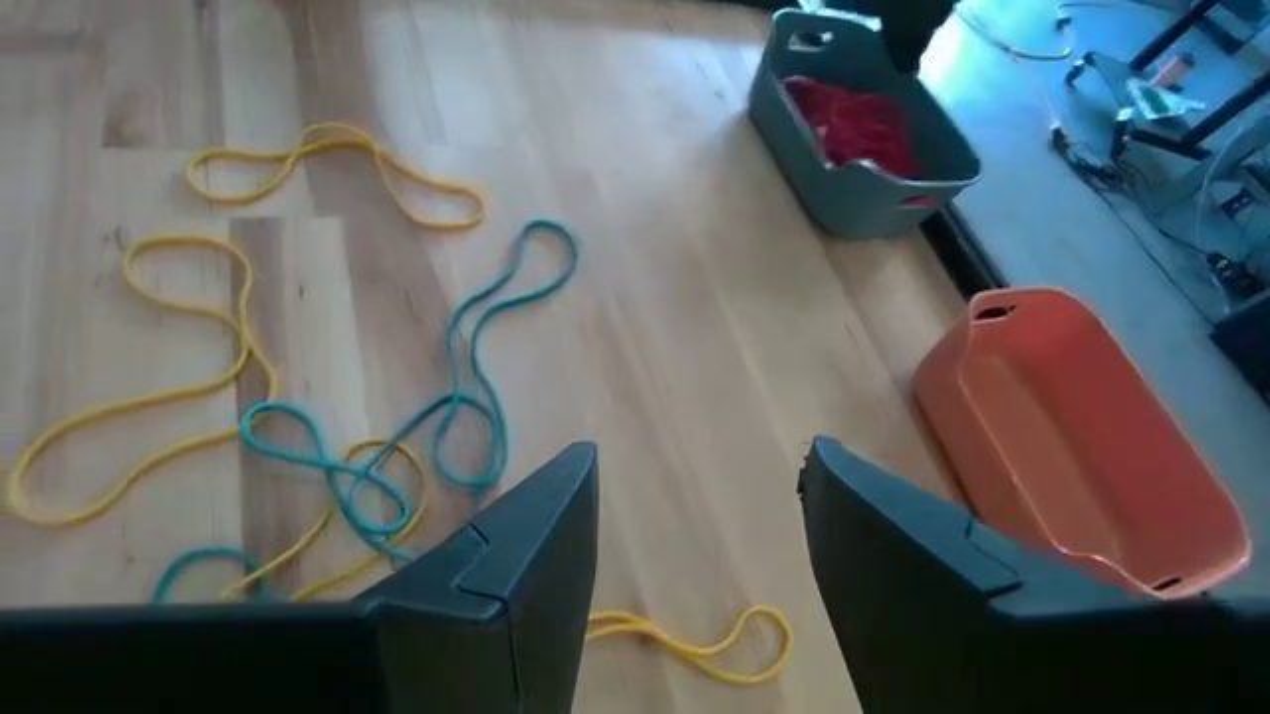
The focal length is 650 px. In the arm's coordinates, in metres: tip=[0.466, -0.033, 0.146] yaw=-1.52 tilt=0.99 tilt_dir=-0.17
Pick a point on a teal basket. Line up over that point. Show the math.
Teal basket: pixel (862, 201)
Where the gripper would land: (546, 635)
Error right in the image ~ 0.157 m
Error up in the image ~ 0.239 m
Image right, in the arm's axes = (cos(yaw), sin(yaw)) = (cos(-1.52), sin(-1.52)) = (0.051, -0.999)
Image up, in the arm's axes = (-sin(yaw), cos(yaw)) = (0.999, 0.051)
Move = error right * image right + error up * image up = 0.157 * (0.051, -0.999) + 0.239 * (0.999, 0.051) = (0.247, -0.145) m
New position = tip + move = (0.466, -0.033) + (0.247, -0.145) = (0.713, -0.178) m
Distance to move = sqrt(0.247**2 + (-0.145)**2) = 0.286 m
Lined up already (within 0.02 m)? 0.286 >= 0.02, so no
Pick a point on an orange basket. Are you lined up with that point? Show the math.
Orange basket: pixel (1086, 478)
Where the gripper would land: (546, 635)
Error right in the image ~ 0.292 m
Error up in the image ~ 0.096 m
Image right, in the arm's axes = (cos(yaw), sin(yaw)) = (cos(-1.52), sin(-1.52)) = (0.051, -0.999)
Image up, in the arm's axes = (-sin(yaw), cos(yaw)) = (0.999, 0.051)
Move = error right * image right + error up * image up = 0.292 * (0.051, -0.999) + 0.096 * (0.999, 0.051) = (0.111, -0.287) m
New position = tip + move = (0.466, -0.033) + (0.111, -0.287) = (0.577, -0.320) m
Distance to move = sqrt(0.111**2 + (-0.287)**2) = 0.308 m
Lined up (within 0.02 m)? 0.308 >= 0.02, so no
